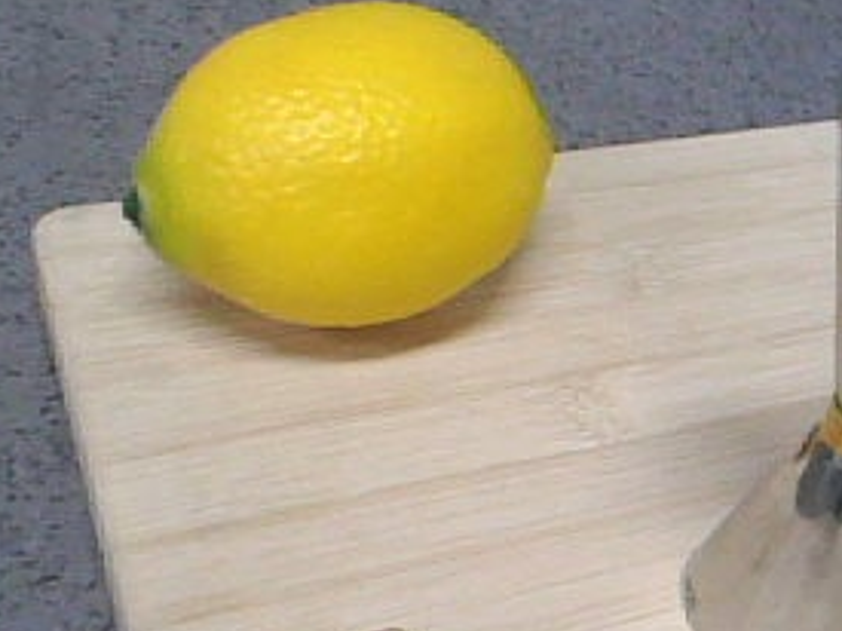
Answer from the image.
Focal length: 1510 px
What's the camera depth reading for the lemon? (in meters) A rough figure will do.
Answer: 0.29 m
How much jaw opening does the lemon require? (in meters) A rough figure will do.
Answer: 0.07 m
